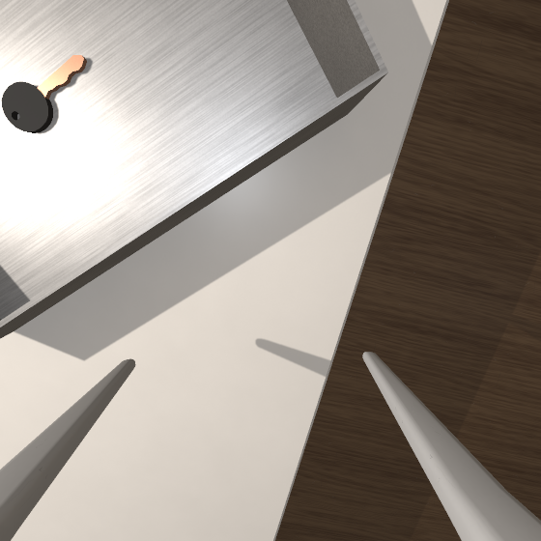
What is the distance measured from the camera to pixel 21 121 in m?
0.153

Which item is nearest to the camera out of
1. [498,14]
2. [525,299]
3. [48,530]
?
[48,530]

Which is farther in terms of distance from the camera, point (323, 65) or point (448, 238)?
point (448, 238)

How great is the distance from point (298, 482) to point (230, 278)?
3.617 ft

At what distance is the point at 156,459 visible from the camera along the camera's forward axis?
0.208 m

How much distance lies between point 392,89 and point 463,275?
859mm

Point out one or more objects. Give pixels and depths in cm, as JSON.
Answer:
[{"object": "key", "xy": [38, 98], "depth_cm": 15.1}, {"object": "bin", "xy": [156, 122], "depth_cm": 15.7}]

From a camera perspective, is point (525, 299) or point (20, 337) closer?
point (20, 337)

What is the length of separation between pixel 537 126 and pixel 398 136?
906 mm

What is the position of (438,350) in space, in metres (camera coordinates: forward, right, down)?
(0.918, 0.495, 0.235)

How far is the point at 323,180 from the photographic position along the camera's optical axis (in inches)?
6.56

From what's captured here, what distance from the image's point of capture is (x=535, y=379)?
0.942m

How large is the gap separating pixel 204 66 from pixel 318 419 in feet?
3.322

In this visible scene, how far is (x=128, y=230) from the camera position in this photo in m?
0.169

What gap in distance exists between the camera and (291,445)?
0.206 m

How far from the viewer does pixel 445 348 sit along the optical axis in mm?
916

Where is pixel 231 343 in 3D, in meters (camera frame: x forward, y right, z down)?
(0.189, -0.024, 0.044)

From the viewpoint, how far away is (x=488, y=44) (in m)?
0.734
